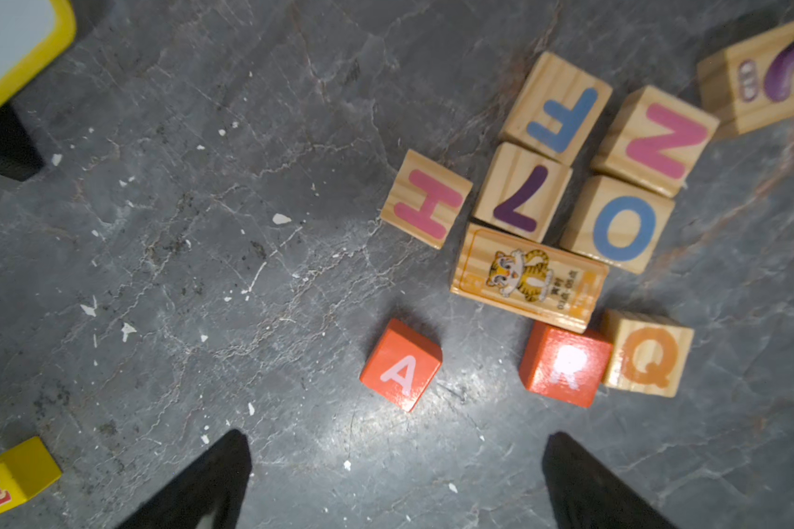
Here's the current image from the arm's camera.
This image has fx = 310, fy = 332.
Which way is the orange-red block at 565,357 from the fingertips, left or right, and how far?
Right 71 millimetres.
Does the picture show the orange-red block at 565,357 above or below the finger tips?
Above.
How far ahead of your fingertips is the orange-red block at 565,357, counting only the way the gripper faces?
44 millimetres.
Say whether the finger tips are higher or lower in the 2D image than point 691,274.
Lower.
